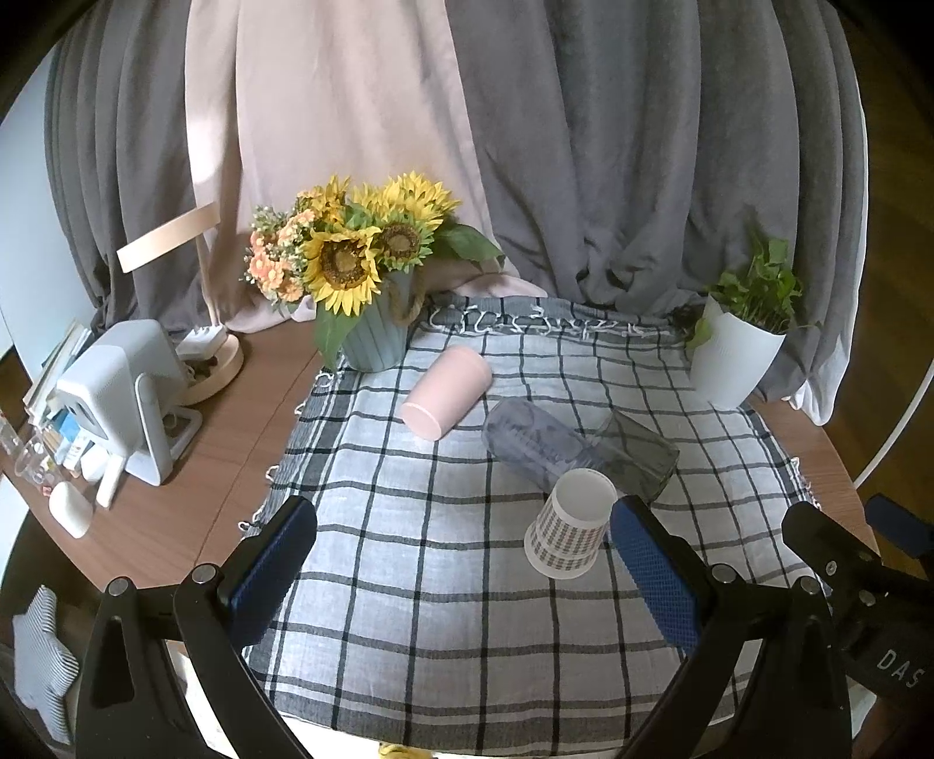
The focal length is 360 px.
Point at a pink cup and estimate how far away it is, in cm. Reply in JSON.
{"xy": [447, 390], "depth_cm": 40.2}
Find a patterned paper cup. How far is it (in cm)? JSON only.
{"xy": [570, 523], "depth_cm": 24.7}
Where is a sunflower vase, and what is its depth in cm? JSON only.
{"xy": [374, 333], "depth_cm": 46.4}
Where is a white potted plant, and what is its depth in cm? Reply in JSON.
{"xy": [733, 362], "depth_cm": 40.0}
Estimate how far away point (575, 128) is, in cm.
38.2
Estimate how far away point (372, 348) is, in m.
0.483
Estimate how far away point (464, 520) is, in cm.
34.0
